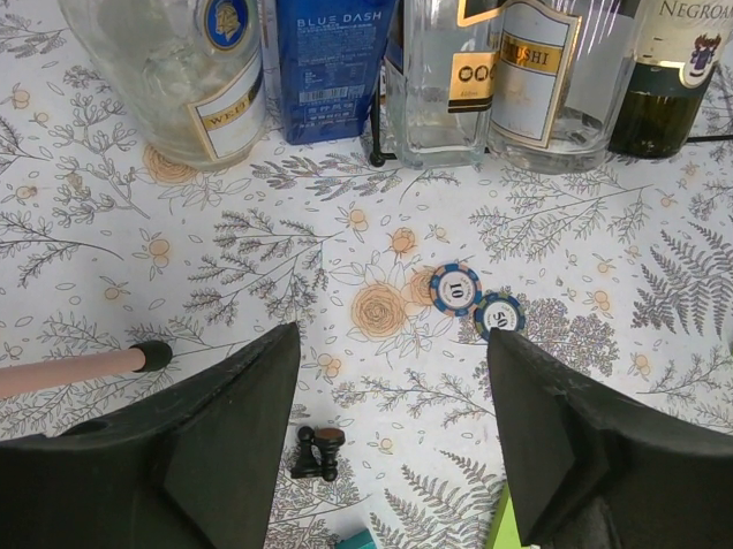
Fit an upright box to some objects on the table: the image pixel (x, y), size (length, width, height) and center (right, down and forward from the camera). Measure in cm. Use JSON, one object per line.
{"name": "black chess piece", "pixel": [327, 441], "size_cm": [3.2, 1.7, 1.8], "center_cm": [-2.5, 11.8, 32.9]}

